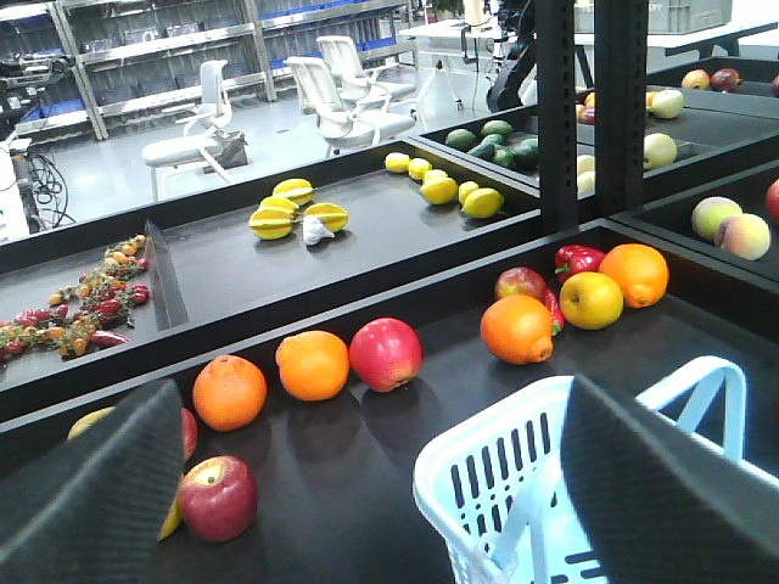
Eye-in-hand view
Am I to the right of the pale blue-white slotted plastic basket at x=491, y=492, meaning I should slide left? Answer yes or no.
No
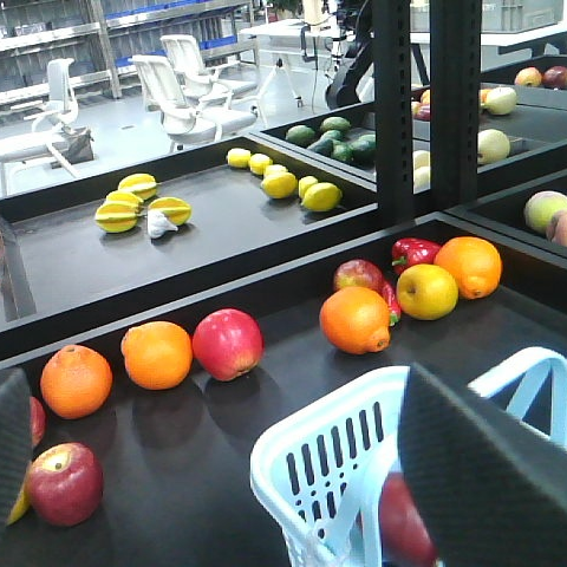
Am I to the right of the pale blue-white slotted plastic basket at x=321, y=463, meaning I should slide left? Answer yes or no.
No
